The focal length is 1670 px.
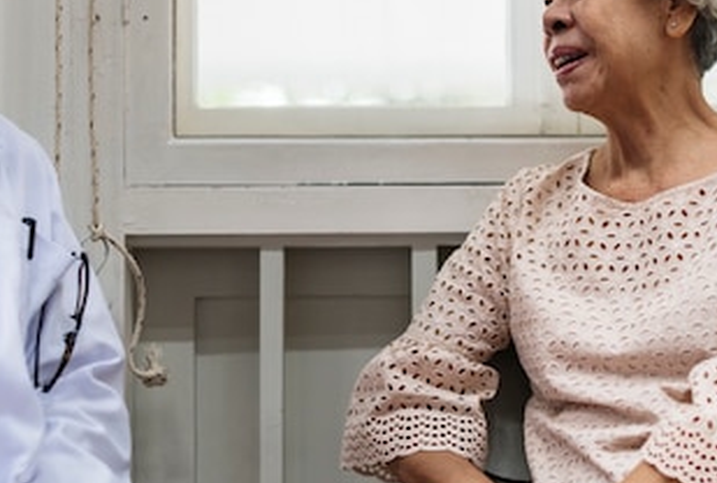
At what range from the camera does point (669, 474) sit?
171cm

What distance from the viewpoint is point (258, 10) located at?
91.9 inches

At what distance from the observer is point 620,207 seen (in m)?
1.97

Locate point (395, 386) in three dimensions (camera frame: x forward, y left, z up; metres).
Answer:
(1.97, -0.04, -0.17)

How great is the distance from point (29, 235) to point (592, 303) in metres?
0.64

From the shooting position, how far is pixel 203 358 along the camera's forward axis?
2.32 metres

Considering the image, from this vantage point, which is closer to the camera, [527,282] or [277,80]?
[527,282]

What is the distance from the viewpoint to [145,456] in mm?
2314

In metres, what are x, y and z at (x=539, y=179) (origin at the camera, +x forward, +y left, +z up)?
(2.08, -0.23, 0.08)

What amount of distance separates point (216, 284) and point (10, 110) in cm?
37

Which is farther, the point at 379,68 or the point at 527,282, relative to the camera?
the point at 379,68

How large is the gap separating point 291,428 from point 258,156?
0.38 m

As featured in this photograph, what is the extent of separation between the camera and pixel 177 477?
2.31 meters

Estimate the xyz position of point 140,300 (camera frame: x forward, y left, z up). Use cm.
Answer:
(223, 29, -8)

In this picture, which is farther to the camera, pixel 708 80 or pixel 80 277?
pixel 708 80

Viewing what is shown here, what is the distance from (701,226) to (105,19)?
0.87m

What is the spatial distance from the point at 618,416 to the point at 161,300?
2.38 feet

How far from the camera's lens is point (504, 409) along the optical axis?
2.03 m

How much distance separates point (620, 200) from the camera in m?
1.99

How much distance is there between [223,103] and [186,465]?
50cm

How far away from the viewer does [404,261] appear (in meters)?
2.29
